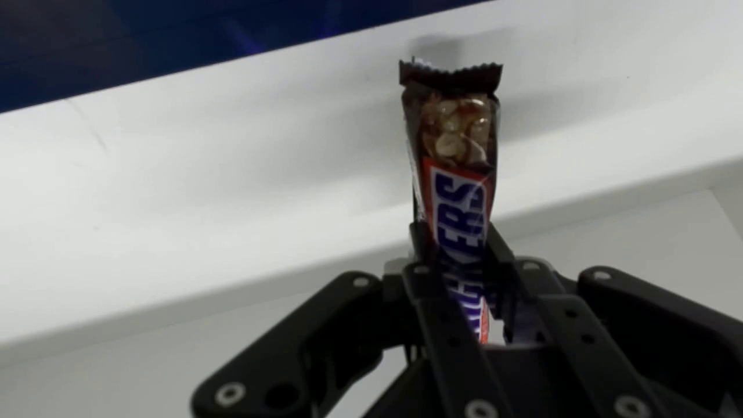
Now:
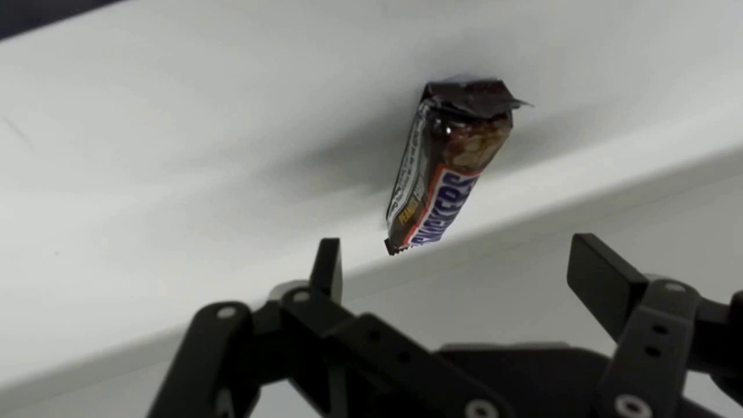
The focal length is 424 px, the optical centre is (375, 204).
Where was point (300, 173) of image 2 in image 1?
[296, 179]
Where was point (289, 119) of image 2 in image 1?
[293, 141]
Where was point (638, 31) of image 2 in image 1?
[555, 95]
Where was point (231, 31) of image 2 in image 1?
[262, 86]
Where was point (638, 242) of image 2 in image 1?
[576, 252]
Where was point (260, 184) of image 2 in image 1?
[264, 185]
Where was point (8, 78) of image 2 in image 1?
[106, 108]
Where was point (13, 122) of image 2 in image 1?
[99, 135]
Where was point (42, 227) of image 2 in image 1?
[93, 207]
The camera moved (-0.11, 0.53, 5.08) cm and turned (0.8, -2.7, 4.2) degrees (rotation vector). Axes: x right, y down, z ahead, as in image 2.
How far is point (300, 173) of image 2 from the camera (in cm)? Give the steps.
Same point in image 1: (296, 179)
Lens distortion: small
With the camera's turn undone = (296, 179) rotated by (-0.8, 2.7, -4.2) degrees = (315, 190)
Shift in y = 190 − 173 = 17 px
Pixels from centre = 190 − 204 = -14 px
Depth = (focal length × move down − pixels from centre × move ahead) / shift = (424 × 0.53 − (-14) × 5.08) / 17 = (224.72 − (-71.12)) / 17 = 295.84 / 17 = 17.4 cm
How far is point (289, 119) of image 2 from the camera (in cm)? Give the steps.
Same point in image 1: (293, 141)
Lens distortion: small
With the camera's turn undone = (293, 141) rotated by (-0.8, 2.7, -4.2) degrees = (310, 153)
Shift in y = 153 − 119 = 34 px
Pixels from centre = 153 − 204 = -51 px
Depth = (focal length × move down − pixels from centre × move ahead) / shift = (424 × 0.53 − (-51) × 5.08) / 34 = (224.72 − (-259.08)) / 34 = 483.8 / 34 = 14.2 cm
